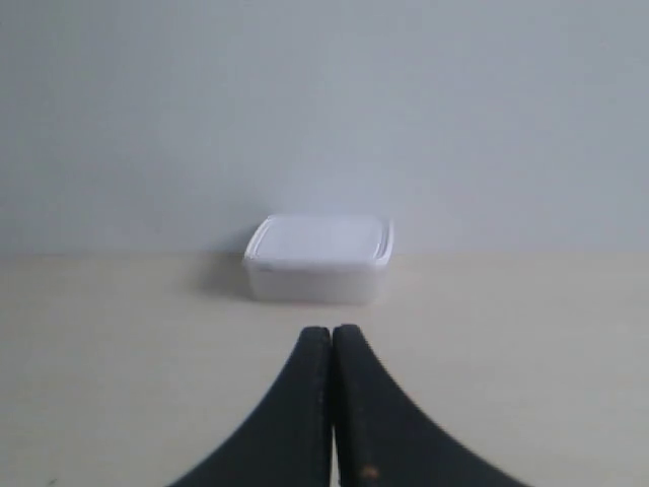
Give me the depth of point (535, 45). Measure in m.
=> About 0.568 meters
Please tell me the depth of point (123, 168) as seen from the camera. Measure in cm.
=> About 70.4 centimeters
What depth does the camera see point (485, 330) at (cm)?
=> About 57.0 centimeters
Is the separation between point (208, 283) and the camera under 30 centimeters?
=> No
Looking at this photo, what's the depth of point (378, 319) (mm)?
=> About 600 millimeters
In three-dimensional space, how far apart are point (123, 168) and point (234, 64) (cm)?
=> About 22.7 centimeters
